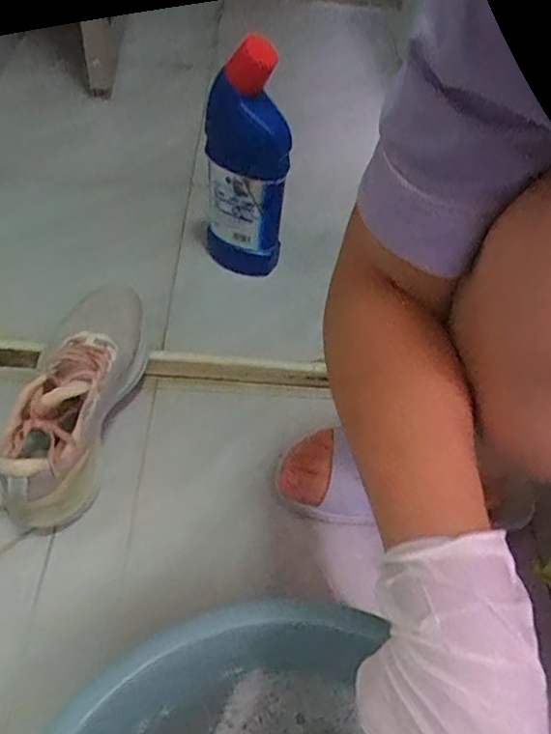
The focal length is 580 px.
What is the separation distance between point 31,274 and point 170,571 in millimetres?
650

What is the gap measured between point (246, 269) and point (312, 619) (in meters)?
0.487

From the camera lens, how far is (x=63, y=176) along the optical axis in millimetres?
845

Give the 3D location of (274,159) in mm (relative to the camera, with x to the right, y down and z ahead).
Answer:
(-2, -241, 674)

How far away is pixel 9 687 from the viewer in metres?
0.472

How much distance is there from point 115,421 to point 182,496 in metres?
0.118

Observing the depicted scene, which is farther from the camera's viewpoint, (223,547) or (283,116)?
(283,116)

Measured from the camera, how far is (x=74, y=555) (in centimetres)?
53.2

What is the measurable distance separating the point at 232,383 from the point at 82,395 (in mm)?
192

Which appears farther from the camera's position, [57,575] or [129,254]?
[129,254]

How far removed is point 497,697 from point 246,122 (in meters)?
0.589

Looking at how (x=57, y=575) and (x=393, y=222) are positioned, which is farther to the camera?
(x=57, y=575)

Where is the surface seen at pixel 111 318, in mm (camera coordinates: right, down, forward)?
(-183, -55, 649)

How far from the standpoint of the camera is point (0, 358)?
644mm

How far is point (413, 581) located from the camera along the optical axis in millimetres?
276

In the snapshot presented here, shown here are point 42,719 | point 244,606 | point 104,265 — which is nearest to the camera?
point 244,606

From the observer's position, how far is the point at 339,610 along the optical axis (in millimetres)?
395

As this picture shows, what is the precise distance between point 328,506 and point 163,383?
23.1 centimetres

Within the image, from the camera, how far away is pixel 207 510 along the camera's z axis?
1.876ft

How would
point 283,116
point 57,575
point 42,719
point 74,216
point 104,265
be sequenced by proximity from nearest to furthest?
point 42,719, point 57,575, point 283,116, point 74,216, point 104,265

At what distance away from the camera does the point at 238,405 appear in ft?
2.128

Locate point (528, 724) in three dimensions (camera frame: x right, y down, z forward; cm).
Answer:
(11.1, 15.7, 25.4)

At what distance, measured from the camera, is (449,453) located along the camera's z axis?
30.7 cm
